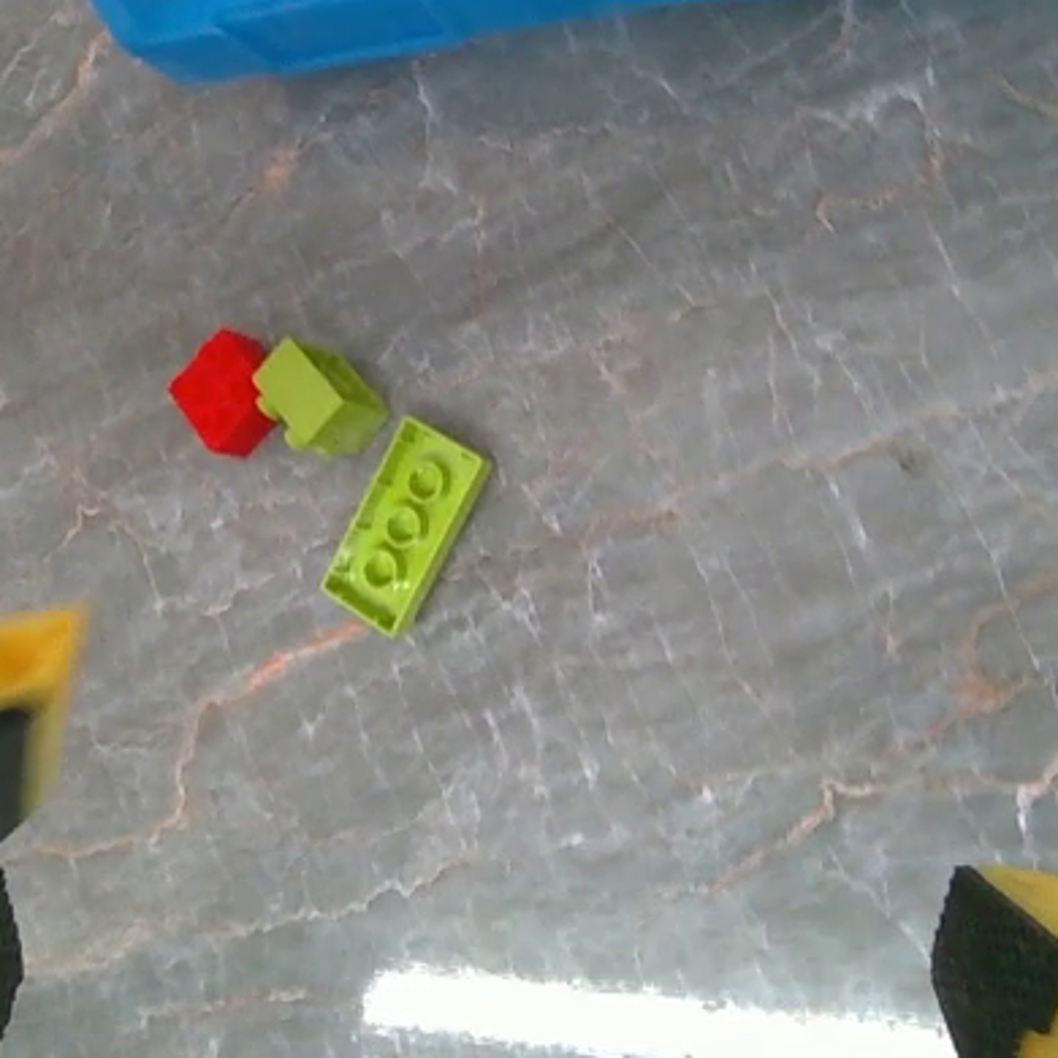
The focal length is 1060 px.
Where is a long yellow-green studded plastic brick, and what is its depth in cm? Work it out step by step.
Position in the image: (432, 476)
Endpoints: (361, 616), (449, 438)
Size in the image = √((449 − 361)² + (616 − 438)²) = 199 px
True size ≈ 6.4 cm
Depth = focal length × true size / size in the image = 1060 × 6.4 / 199 = 34.1 cm
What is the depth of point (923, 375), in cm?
28.6
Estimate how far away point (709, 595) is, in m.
0.307
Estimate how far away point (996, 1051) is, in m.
0.084
